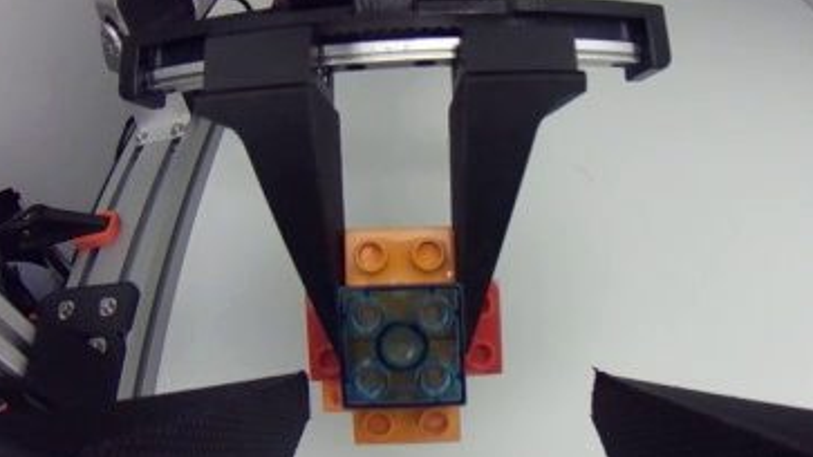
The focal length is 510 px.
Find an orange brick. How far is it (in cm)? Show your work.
Location: (384, 426)
Endpoints: (354, 425), (460, 425)
Size in pixels = 460 − 354 = 106 px
Actual size ≈ 2.9 cm
Distance from the camera = focal length × actual size ÷ size in pixels = 510 × 2.9 ÷ 106 = 14.0 cm
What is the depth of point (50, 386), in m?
0.197
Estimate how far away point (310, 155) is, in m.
0.118
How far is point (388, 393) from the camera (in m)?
0.123
